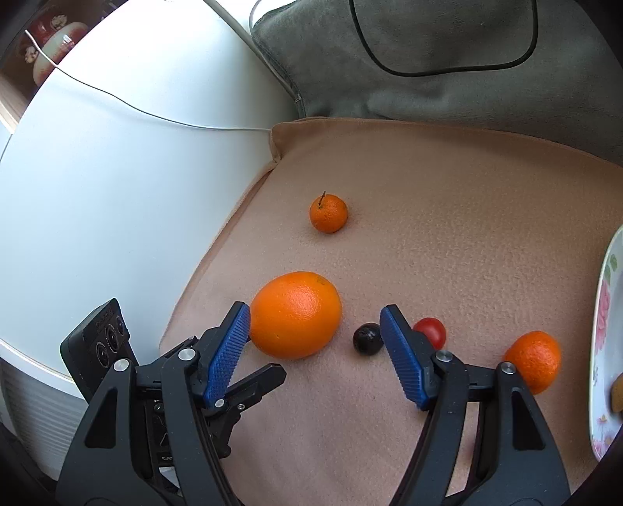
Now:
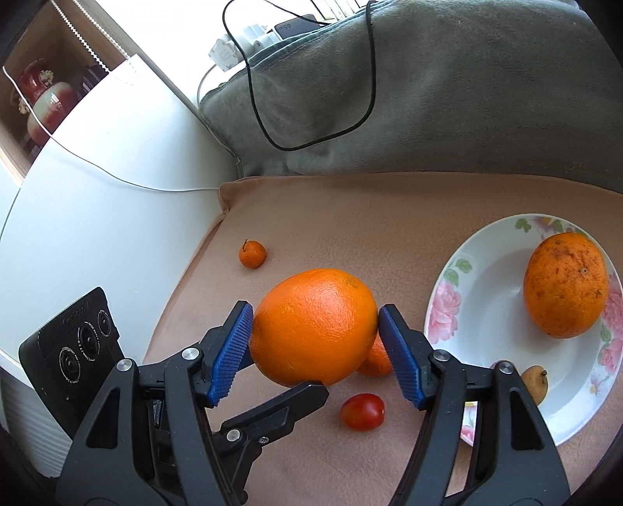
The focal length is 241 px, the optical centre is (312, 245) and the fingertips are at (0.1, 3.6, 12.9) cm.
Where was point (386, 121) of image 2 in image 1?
[533, 72]
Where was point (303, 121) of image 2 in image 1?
[418, 47]
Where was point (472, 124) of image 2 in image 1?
out of view
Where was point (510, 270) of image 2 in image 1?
out of view
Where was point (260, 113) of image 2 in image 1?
[350, 33]
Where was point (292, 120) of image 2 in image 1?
[400, 43]
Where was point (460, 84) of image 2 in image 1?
out of view
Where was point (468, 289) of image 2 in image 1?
[613, 292]
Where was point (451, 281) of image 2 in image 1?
[607, 279]
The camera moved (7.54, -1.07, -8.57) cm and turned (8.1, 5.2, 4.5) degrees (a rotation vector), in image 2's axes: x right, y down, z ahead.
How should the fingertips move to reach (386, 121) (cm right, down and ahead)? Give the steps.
Match in image 1: (533, 72)
Lens distortion: too large to triangulate
Estimated depth ≈ 19.7 cm
Right of the camera ≈ 7.0 cm
Down from the camera ≈ -11.7 cm
Offset = (right, down, depth) - fingertips = (7.0, -11.7, 19.7) - (0.1, 3.6, 12.9) = (6.9, -15.3, 6.8) cm
Between the fingers? no
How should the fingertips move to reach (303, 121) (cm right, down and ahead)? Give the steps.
Match in image 1: (418, 47)
Lens distortion: too large to triangulate
Estimated depth ≈ 25.6 cm
Right of the camera ≈ -1.1 cm
Down from the camera ≈ -14.6 cm
Offset = (right, down, depth) - fingertips = (-1.1, -14.6, 25.6) - (0.1, 3.6, 12.9) = (-1.2, -18.2, 12.7) cm
Between the fingers? no
